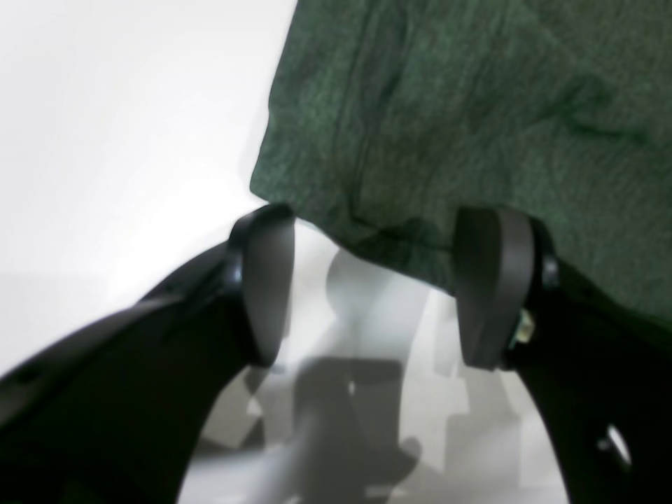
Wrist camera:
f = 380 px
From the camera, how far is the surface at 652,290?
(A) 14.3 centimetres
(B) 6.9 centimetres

A

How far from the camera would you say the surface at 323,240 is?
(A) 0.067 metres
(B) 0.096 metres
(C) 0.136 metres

C

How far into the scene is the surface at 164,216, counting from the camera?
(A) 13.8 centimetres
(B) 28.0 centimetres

A

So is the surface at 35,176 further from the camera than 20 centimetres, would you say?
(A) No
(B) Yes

A

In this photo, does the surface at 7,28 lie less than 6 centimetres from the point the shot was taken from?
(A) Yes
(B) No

B

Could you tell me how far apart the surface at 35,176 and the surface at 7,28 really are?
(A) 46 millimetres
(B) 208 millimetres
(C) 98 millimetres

A

